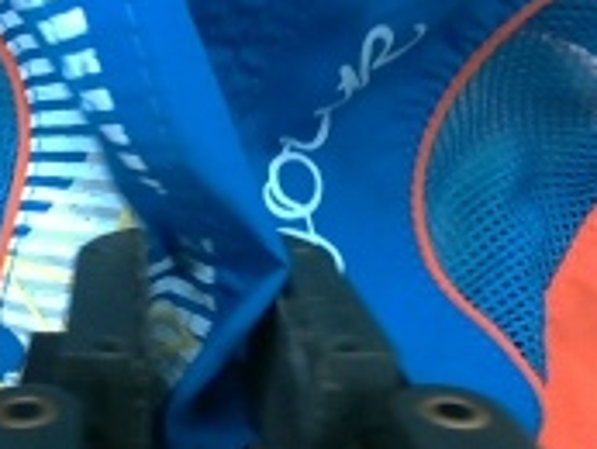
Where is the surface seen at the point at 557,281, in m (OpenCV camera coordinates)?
(0.053, 0.012, 0.172)

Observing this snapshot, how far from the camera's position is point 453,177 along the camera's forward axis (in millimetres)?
147

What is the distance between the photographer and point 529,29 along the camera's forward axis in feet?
0.494

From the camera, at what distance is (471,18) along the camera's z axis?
138mm

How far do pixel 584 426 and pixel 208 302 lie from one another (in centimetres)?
10.8

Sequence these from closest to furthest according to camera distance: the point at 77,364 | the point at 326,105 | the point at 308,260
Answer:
the point at 77,364 → the point at 308,260 → the point at 326,105

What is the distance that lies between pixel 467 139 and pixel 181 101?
76 mm

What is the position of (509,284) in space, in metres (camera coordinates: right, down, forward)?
(0.039, 0.012, 0.157)

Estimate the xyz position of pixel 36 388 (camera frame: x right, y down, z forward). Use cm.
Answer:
(-2.5, 1.6, 6.8)

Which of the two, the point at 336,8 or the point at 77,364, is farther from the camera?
the point at 336,8

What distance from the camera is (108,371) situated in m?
0.072

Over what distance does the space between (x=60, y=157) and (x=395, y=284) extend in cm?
6.5

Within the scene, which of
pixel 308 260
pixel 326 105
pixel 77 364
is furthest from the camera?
pixel 326 105

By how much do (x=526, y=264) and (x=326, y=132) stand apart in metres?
0.057

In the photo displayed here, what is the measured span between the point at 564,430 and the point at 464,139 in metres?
0.068

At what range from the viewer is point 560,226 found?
172mm

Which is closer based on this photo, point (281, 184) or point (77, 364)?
point (77, 364)

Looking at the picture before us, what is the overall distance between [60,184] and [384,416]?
56 millimetres

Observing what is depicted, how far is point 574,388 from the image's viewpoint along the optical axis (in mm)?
172

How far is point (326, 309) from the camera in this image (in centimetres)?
8.7

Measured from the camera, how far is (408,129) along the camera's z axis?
135 mm

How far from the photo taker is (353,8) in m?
0.113
